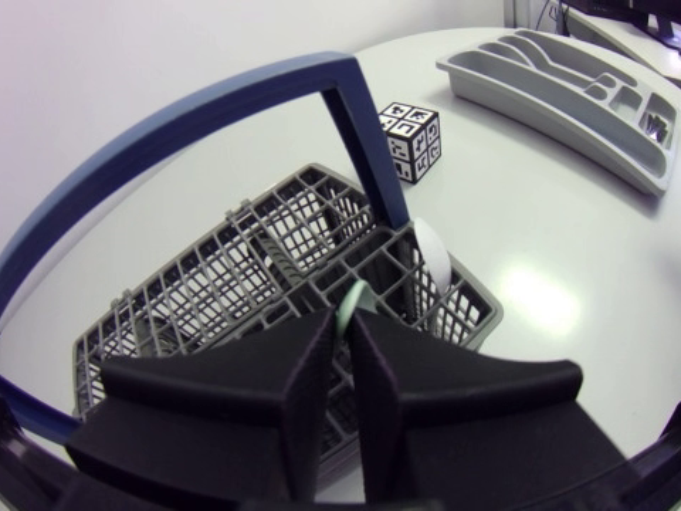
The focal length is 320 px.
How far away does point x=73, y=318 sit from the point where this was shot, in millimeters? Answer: 349mm
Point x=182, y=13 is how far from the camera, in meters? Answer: 0.380m
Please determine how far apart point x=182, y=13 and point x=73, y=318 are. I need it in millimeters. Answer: 521mm
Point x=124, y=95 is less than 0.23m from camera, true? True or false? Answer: false
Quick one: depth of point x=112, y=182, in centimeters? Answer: 7.1cm
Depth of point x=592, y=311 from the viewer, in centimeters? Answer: 20.4cm
